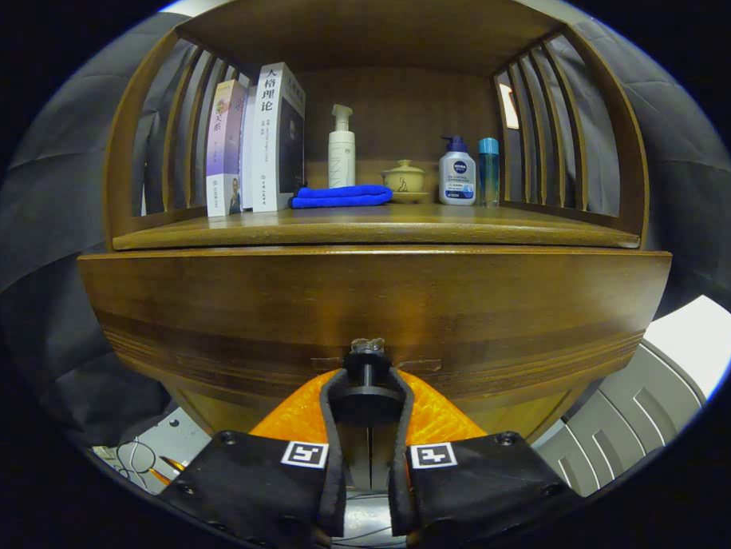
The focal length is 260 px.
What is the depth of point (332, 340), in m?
0.15
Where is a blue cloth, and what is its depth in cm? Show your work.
Position in the image: (352, 196)
Edge pixels: (292, 198), (392, 194)
Span in pixels = √((392 − 292)² + (198 − 194)²) = 100 px
Real span ≈ 13.3 cm
Depth = focal length × real span / span in pixels = 260 × 13.3 / 100 = 34.6 cm
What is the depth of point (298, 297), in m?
0.14
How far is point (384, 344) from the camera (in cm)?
15.3
